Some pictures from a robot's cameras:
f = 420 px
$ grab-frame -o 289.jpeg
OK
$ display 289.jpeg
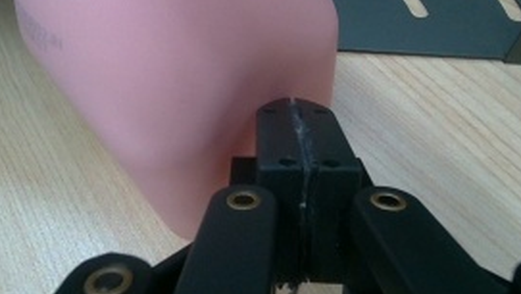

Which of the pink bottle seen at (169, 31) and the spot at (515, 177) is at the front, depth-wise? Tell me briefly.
the pink bottle seen at (169, 31)
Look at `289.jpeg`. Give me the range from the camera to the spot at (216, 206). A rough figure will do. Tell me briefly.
I'd say 0.07 metres.
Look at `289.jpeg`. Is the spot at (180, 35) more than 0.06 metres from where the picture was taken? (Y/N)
Y
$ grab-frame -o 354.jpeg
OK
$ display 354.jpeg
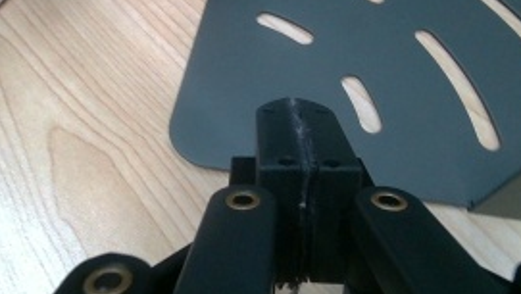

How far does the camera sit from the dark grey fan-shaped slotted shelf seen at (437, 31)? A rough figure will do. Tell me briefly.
0.17 metres, roughly.
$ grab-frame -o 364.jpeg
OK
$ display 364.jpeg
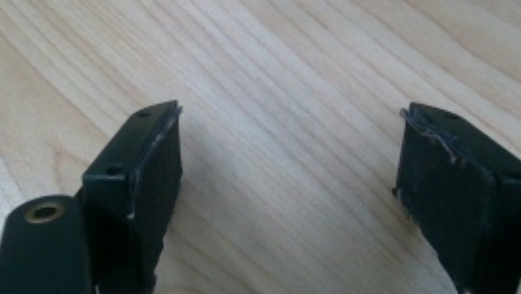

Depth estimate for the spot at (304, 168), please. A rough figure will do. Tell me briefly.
0.11 metres.
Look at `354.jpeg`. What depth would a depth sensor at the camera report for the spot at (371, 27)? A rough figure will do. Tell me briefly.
The spot at (371, 27) sits about 0.17 metres away.
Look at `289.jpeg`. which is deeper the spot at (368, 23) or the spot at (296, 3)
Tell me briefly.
The spot at (368, 23).
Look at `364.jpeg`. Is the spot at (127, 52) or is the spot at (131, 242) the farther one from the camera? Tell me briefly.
Farther: the spot at (127, 52)
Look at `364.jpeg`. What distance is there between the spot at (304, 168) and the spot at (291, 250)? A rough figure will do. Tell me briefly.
roughly 0.02 metres
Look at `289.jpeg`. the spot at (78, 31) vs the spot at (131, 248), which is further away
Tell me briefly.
It would be the spot at (131, 248).
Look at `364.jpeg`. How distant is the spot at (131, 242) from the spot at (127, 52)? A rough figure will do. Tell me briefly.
~0.07 metres
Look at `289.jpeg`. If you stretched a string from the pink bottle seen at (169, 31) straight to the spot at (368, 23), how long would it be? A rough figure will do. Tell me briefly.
About 0.13 metres, straight-line.
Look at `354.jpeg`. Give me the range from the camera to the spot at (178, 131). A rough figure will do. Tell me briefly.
That's 0.14 metres.
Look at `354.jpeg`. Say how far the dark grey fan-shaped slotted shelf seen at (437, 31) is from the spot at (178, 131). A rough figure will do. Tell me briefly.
0.11 metres
